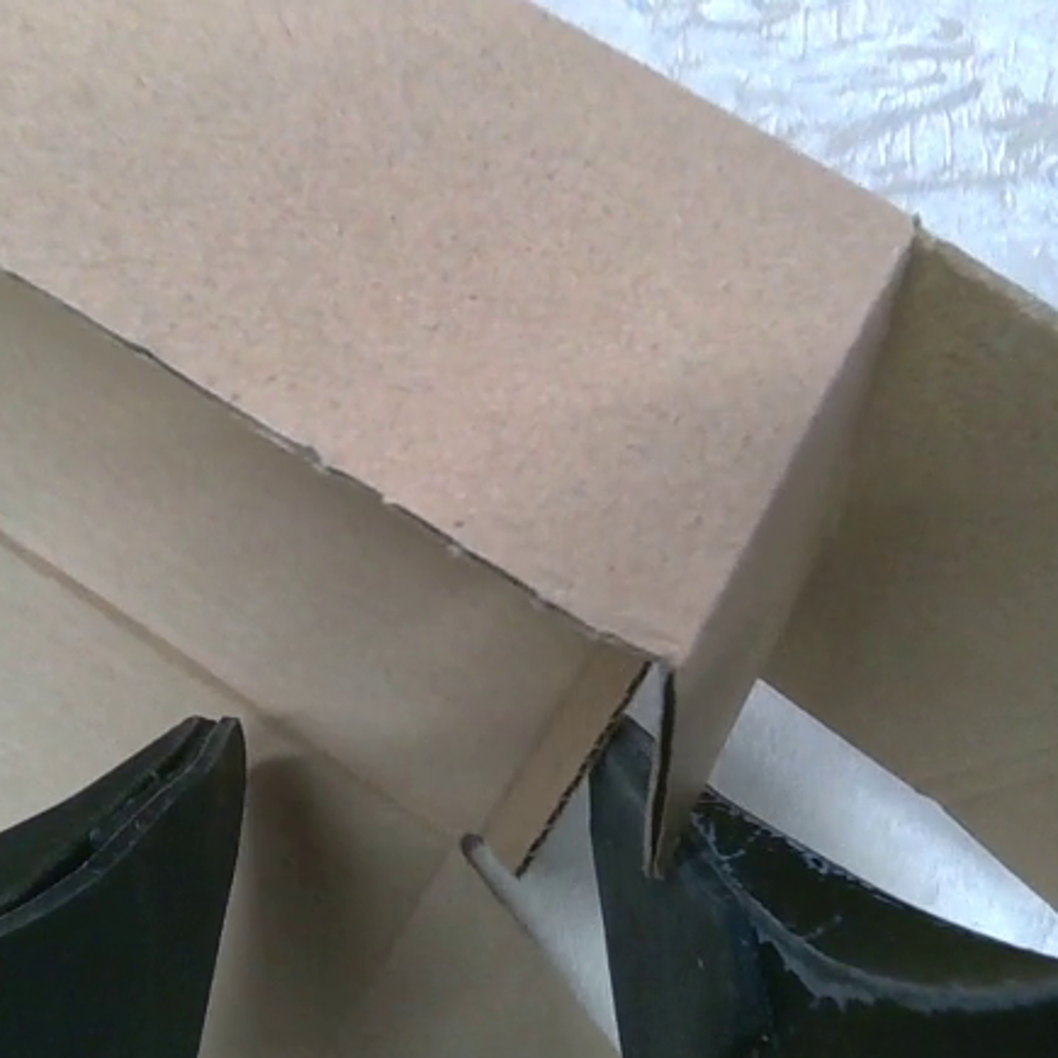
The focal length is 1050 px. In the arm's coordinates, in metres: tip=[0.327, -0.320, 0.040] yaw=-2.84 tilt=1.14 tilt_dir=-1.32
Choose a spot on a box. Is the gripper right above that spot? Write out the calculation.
Box: at (217, 341)
Where the gripper would land: (411, 741)
Gap right in the image ≈ -0.020 m
Gap up in the image ≈ 0.019 m
Image right, in the arm's axes = (cos(yaw), sin(yaw)) = (cos(-2.84), sin(-2.84)) = (-0.955, -0.297)
Image up, in the arm's axes = (-sin(yaw), cos(yaw)) = (0.297, -0.955)
Move = gap right · image right + gap up · image up = -0.020 · (-0.955, -0.297) + 0.019 · (0.297, -0.955) = (0.025, -0.012) m
Goal = tip + move = (0.327, -0.320) + (0.025, -0.012) = (0.352, -0.332) m
Length of the move = √(0.025² + (-0.012)²) = 0.028 m
Lined up (within 0.02 m)? 0.028 ≥ 0.02, so no
